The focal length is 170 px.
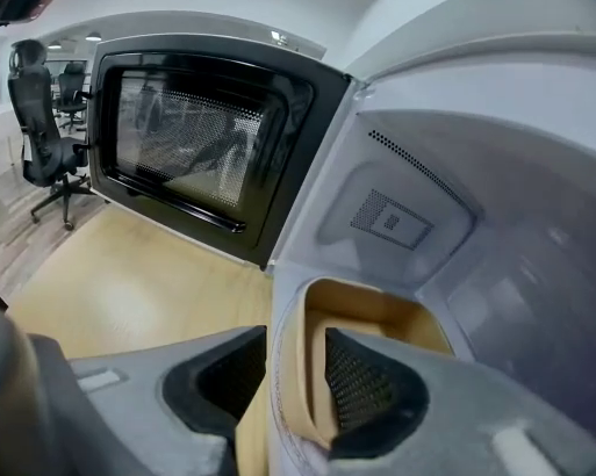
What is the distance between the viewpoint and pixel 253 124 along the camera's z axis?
166 millimetres

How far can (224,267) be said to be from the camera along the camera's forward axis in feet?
0.82

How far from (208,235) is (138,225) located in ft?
0.40

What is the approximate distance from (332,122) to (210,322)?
0.858ft

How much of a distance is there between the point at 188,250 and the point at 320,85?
0.874 feet

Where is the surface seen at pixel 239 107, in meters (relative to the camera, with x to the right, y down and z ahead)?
(-0.061, -0.137, 0.156)

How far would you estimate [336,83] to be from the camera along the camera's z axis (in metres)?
0.13

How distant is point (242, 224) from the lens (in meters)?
0.24

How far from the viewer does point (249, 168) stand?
0.20 meters

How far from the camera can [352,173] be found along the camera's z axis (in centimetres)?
19.1

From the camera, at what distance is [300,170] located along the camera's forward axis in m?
0.18

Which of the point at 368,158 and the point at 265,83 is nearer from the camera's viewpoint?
the point at 265,83

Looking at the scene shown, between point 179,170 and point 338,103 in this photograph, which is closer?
point 338,103

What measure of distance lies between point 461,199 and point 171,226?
1.558ft

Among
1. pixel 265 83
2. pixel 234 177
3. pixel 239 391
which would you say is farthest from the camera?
pixel 234 177

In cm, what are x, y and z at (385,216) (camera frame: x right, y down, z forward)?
(13.3, -3.4, 25.2)

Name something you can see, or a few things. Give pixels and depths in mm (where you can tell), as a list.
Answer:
- tan container [364,304]
- door [209,146]: 187 mm

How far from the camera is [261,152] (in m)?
0.18
